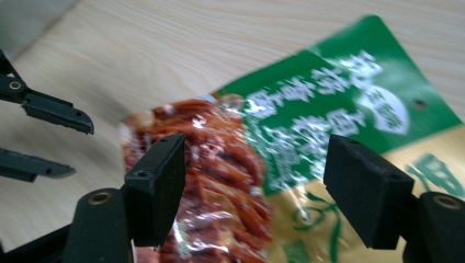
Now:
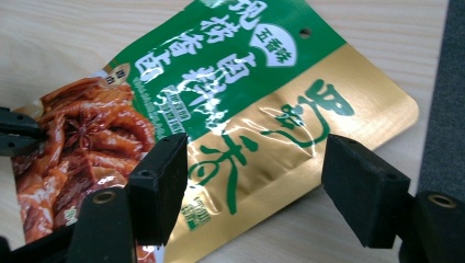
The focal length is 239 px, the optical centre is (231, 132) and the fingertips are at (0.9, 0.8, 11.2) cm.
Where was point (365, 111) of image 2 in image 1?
out of view
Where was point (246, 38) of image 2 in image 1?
[356, 97]
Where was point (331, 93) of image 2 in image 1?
[444, 171]
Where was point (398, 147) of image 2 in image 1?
out of view
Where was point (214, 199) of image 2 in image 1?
[317, 247]
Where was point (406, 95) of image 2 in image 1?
out of view
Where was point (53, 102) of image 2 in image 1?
[164, 116]
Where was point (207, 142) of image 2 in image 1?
[314, 190]
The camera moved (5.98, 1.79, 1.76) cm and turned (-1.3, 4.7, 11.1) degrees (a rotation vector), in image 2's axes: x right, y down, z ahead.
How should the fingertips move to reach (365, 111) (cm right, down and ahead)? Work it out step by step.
In image 1: out of view, so can't triangulate
Estimated depth ≈ 12.7 cm
Right of the camera = (x - centre x) × depth / focal length = (365 - 231) × 12.7 / 239 = 7.1 cm
Down from the camera = (y - centre y) × depth / focal length = (111 - 132) × 12.7 / 239 = -1.1 cm
Offset = (right, down, depth) - fingertips = (7.1, -1.1, 12.7) - (0.9, 0.8, 11.2) = (6.2, -1.9, 1.5) cm
Is that point where the fingertips would close? no
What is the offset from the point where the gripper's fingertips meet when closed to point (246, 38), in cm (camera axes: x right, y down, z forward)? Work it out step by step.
In image 1: (356, 97)
Lens distortion: small
Corrected for the turn = (356, 97) rotated by (1.3, -4.7, -11.1) degrees = (323, 72)
Parallax in x = 323 - 246 = 77 px
Pixels from centre = 323 - 231 = 92 px
Depth = (focal length × move right - pixels from centre × move ahead) / parallax = (239 × 5.98 - 92 × 1.76) / 77 = (1429.22 - 161.92) / 77 = 1267.3 / 77 = 16.5 cm
Right of the camera = (x - centre x) × depth / focal length = (246 - 231) × 16.5 / 239 = 1.0 cm
Down from the camera = (y - centre y) × depth / focal length = (38 - 132) × 16.5 / 239 = -6.5 cm
Offset = (right, down, depth) - fingertips = (1.0, -6.5, 16.5) - (0.9, 0.8, 11.2) = (0.1, -7.3, 5.3) cm
Is that point where the fingertips would close? no
